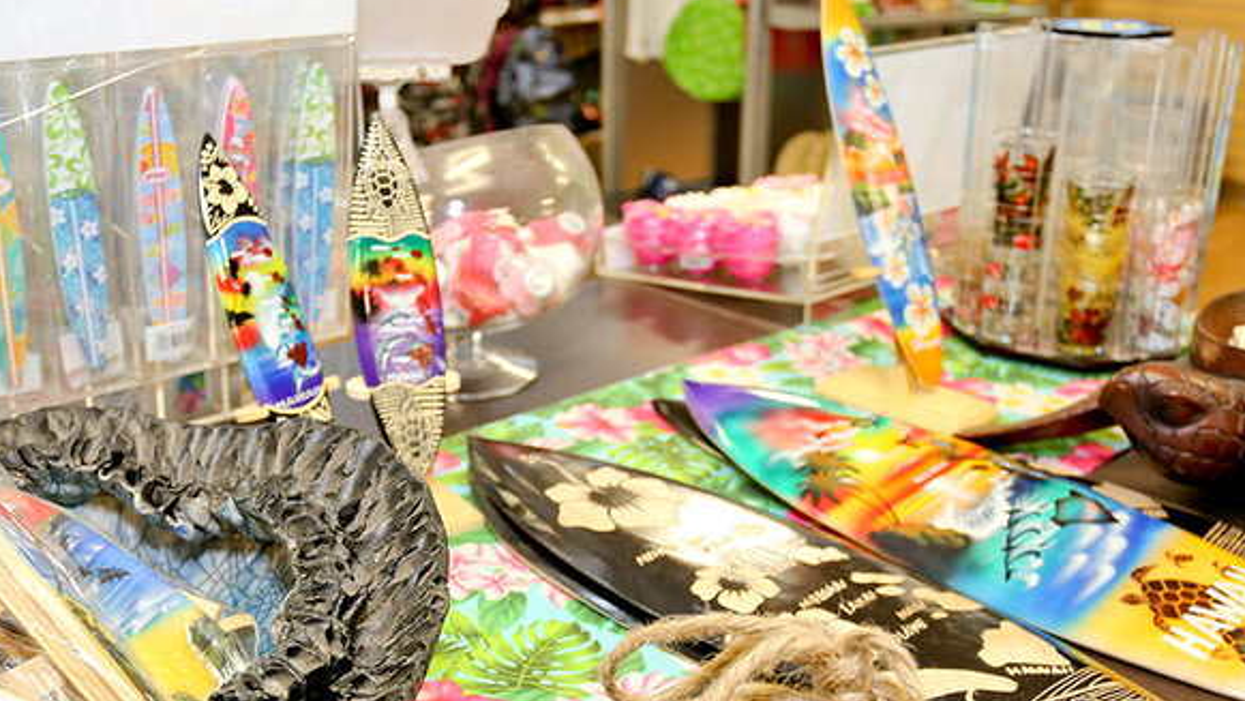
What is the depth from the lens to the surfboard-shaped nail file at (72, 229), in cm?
98.3
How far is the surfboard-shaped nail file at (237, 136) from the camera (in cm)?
102.7
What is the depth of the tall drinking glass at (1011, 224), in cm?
136.5
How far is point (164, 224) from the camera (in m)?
1.03
